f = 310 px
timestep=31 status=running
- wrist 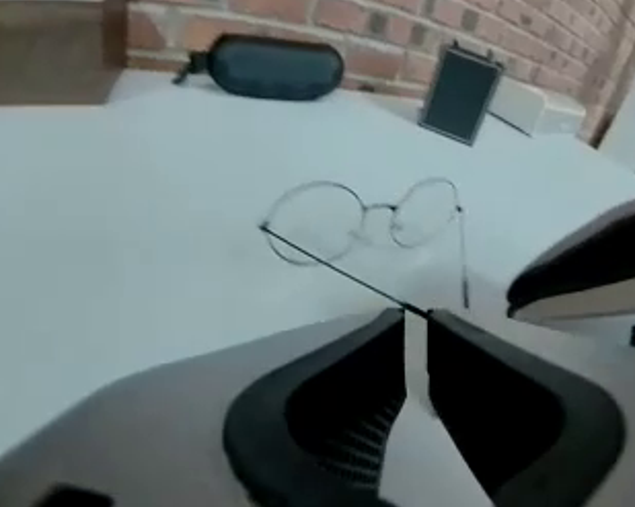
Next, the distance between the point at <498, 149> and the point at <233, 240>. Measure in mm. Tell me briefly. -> Just about 394 millimetres.
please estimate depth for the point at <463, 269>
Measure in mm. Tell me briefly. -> It's 204 millimetres away.
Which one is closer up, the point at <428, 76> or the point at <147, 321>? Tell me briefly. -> It's the point at <147, 321>.
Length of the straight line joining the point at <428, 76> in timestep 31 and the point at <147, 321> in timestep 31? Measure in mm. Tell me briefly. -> Roughly 564 millimetres.
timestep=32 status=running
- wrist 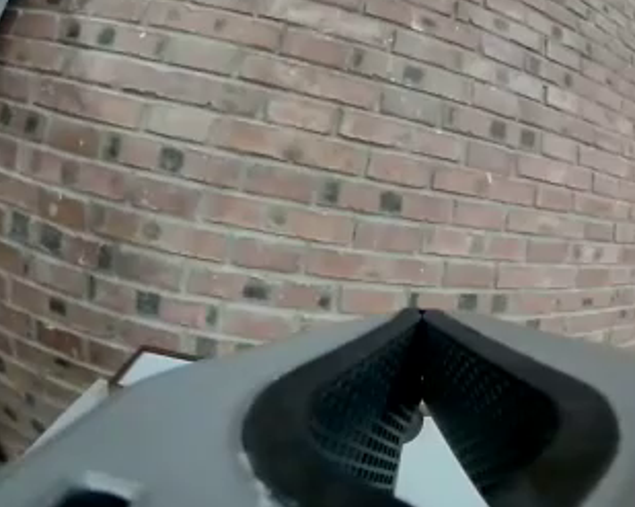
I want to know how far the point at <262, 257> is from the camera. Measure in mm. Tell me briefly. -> That's 524 millimetres.
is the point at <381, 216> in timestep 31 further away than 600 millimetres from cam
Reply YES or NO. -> NO
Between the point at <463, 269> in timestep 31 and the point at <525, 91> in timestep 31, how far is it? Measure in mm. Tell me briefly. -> I get 494 millimetres.
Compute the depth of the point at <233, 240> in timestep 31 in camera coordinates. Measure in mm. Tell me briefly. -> 195 millimetres.
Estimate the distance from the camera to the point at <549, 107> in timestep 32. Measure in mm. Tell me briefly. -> Looks like 487 millimetres.
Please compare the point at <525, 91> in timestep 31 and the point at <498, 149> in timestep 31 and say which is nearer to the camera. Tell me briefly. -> The point at <498, 149> in timestep 31 is nearer.
